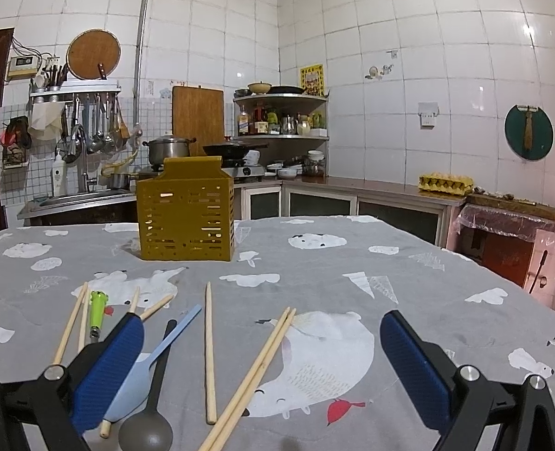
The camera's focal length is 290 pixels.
1. Is the gold slotted utensil holder seen at (185,214) nearer the camera than pixel (246,59), or is it the reverse?
gold slotted utensil holder seen at (185,214)
2. The dark grey spoon seen at (148,430) vs the light blue spoon seen at (143,374): is the first one nearer the camera?
yes
3. Measure how far the light blue spoon seen at (143,374) and the gold slotted utensil holder seen at (185,214) are from each other. Measure in centimeters. Digits only.
27.4
4. Which lies at the greater depth: pixel (219,82) or pixel (439,134)?
pixel (219,82)
5. Can you tell how far pixel (266,350) is from the camera (centimeters)? Digits only.
22.6
6. At what distance from the camera does pixel (386,372) appear (centimeters)? Digits only.
19.6
7. quick check: pixel (106,180) or pixel (347,317) closer to cam?
pixel (347,317)
8. How far apart, point to point, are pixel (106,180) and the dark grey spoon seen at (148,430) (centimeters)? Digits only.
172.6
